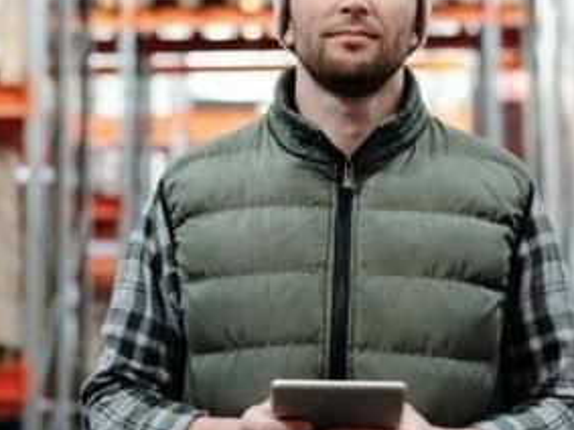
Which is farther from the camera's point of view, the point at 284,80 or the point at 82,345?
the point at 82,345

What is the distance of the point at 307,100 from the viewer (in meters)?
2.74

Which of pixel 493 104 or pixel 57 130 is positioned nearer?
pixel 57 130

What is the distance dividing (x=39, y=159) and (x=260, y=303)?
6021 millimetres

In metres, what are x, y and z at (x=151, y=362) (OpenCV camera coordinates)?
(-0.21, 0.22, 2.77)

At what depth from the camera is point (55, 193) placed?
9807 mm

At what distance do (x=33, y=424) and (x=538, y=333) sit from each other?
20.1 ft

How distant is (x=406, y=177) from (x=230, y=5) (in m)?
8.72

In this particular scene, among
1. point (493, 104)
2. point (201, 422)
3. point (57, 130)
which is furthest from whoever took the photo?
point (493, 104)

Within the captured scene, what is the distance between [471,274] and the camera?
8.71ft

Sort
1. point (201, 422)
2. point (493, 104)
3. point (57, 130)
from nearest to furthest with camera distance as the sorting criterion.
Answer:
point (201, 422) < point (57, 130) < point (493, 104)

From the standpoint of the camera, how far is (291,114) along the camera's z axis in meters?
2.71

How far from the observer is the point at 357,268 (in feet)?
8.61

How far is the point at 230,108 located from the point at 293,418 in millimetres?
18965

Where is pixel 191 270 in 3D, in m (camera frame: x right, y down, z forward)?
(-0.14, 0.08, 2.69)

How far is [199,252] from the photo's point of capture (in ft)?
8.81

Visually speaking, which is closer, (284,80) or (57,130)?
(284,80)

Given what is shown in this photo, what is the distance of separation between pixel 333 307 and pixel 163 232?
1.05ft

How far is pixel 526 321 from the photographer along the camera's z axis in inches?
109

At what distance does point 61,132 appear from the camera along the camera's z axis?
381 inches

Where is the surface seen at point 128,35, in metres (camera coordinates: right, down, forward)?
(-1.01, -1.14, 11.43)

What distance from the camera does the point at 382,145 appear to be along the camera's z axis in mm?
2695

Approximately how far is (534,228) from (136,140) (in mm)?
10202
